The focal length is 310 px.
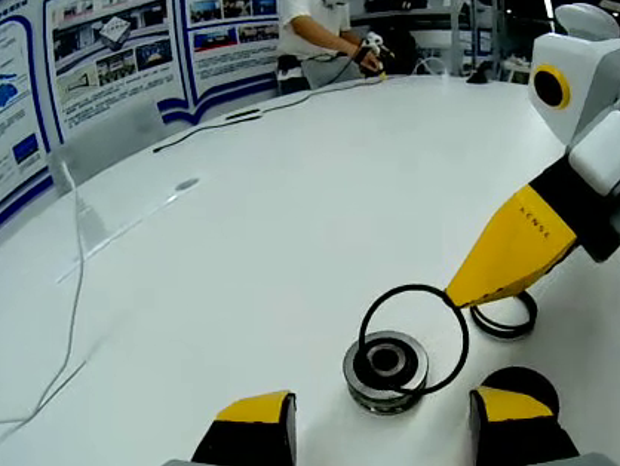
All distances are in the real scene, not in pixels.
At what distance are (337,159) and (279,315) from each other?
11.53 inches

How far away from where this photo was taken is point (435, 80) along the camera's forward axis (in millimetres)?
1202

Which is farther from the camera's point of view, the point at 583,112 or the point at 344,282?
the point at 344,282

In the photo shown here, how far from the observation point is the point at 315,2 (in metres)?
1.229

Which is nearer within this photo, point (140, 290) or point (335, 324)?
point (335, 324)

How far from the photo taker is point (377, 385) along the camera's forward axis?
13.1 centimetres

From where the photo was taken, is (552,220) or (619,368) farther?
(619,368)

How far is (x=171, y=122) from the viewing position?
2.030m

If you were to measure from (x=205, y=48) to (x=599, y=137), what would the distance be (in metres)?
2.504

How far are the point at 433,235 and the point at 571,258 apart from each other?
12.2cm

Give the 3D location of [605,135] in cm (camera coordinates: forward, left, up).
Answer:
(6.9, -9.9, 3.7)

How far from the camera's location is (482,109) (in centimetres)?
65.4

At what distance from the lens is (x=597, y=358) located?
11.5cm

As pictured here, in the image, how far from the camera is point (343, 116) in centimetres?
70.6

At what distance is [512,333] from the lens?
0.488 feet

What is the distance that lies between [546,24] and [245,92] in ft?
16.362

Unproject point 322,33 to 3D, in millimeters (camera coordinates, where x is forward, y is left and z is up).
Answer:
(1209, -9, 890)
